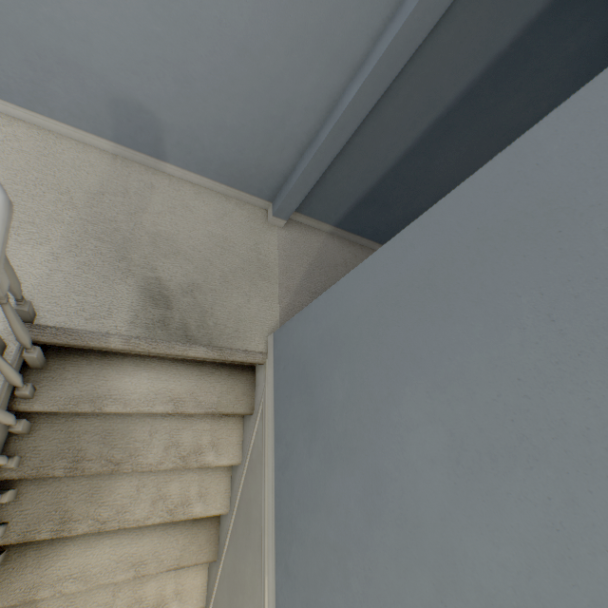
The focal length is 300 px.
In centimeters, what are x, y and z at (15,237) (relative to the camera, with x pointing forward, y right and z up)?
(138, -131, 30)

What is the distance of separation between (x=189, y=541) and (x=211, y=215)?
2.01m

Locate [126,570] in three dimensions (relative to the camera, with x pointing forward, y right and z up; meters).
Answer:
(1.62, -0.94, -1.42)

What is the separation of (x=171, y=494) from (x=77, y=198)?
169 centimetres

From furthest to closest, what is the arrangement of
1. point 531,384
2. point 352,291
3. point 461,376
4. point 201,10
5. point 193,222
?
point 193,222 > point 201,10 > point 352,291 > point 461,376 > point 531,384

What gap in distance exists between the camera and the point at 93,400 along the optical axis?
55.8 inches

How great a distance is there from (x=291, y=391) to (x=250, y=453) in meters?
0.56

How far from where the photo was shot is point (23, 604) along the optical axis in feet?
4.96

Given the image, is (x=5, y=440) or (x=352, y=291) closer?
(x=352, y=291)

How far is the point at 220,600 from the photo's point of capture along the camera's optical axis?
1.70 metres

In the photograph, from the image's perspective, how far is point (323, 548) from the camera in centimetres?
106

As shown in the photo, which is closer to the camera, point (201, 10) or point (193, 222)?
point (201, 10)

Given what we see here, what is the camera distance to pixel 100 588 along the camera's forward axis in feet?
5.47

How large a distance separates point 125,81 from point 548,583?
89.3 inches

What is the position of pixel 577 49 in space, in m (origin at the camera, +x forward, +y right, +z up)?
(1.47, 1.32, 1.23)

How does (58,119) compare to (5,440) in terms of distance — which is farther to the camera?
(58,119)

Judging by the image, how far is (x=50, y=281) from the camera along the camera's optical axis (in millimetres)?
1381

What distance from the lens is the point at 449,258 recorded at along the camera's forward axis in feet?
2.77

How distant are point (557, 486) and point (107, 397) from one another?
5.46 feet

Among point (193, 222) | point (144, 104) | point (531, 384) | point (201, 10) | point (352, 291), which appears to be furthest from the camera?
point (193, 222)

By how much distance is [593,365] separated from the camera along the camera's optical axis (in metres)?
0.54

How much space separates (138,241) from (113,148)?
2.06 ft

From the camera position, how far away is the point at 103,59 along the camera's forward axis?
1.41m
